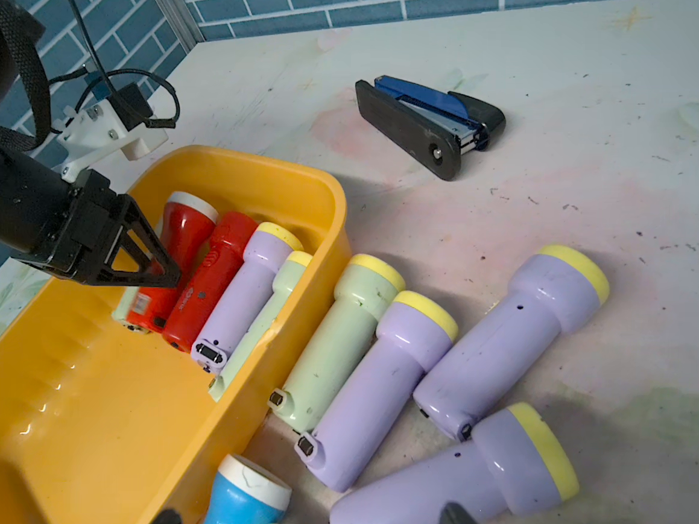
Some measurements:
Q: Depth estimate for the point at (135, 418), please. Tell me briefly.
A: I'd estimate 31.9 cm.
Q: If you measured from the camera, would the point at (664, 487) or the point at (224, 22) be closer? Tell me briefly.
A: Closer: the point at (664, 487)
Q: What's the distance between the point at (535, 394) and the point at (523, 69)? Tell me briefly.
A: That's roughly 31.2 cm.
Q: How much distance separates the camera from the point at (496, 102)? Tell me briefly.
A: 42.1 cm.
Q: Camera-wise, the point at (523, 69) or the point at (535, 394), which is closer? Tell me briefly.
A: It looks like the point at (535, 394) is nearer.
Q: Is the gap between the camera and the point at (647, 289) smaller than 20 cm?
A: nope
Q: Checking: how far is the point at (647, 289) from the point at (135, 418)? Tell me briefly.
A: Straight line: 38.3 cm.
